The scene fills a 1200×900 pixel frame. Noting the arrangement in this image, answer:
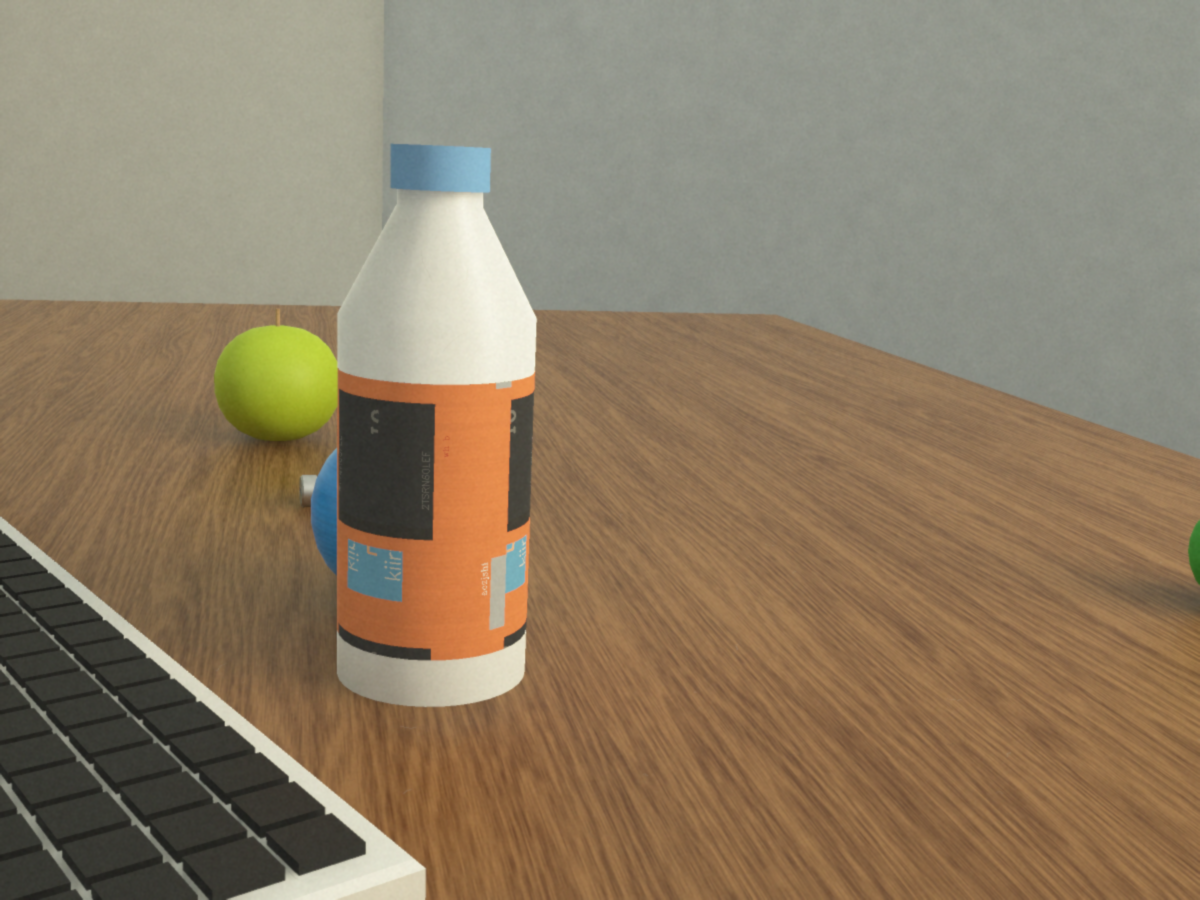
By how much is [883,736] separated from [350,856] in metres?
0.177

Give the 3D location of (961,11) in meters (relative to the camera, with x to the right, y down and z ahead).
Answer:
(0.767, -0.930, 2.789)

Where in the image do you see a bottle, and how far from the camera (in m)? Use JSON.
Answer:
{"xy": [434, 446], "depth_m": 0.385}

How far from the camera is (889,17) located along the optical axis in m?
2.888

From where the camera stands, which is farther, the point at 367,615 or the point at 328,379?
the point at 328,379

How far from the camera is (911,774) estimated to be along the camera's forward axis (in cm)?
37.1

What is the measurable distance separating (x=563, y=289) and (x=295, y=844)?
10.865ft

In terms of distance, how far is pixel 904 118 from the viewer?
290.0cm

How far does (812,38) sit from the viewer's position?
3.007 meters

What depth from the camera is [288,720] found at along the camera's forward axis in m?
0.388

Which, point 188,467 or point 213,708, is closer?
point 213,708

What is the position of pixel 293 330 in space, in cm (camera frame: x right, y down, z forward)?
(-17.4, -6.8, 74.8)

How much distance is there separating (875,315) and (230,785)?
9.246 feet

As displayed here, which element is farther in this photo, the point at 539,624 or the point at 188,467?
the point at 188,467

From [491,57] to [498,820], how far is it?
11.397ft

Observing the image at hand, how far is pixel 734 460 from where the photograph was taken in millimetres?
764

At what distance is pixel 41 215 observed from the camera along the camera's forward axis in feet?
10.152

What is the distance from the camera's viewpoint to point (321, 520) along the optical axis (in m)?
0.469
